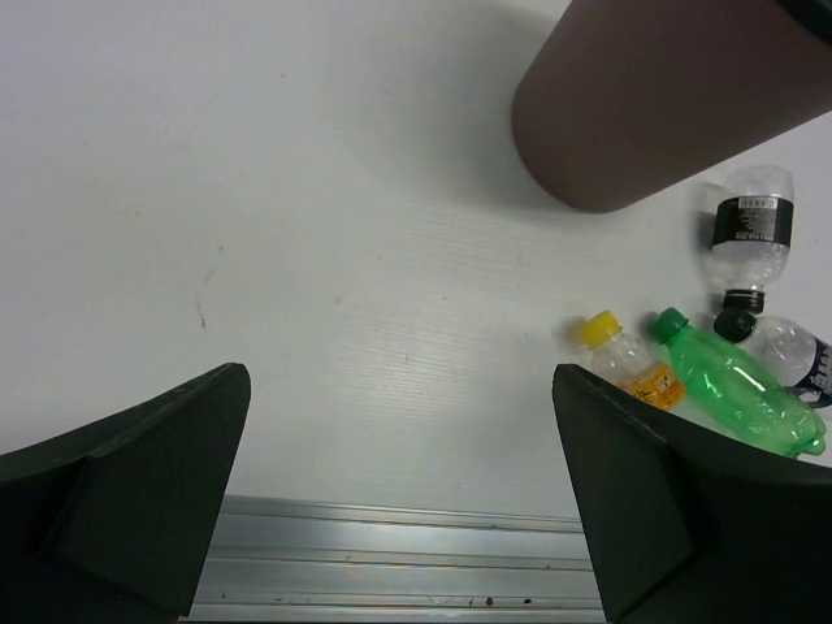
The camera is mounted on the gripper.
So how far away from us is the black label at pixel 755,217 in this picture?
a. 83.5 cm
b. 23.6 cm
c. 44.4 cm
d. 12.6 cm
c
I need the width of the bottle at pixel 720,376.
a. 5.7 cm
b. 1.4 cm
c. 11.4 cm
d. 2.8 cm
a
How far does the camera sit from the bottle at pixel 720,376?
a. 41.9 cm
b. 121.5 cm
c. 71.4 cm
a
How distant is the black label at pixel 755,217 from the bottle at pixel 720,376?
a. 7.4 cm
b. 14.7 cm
b
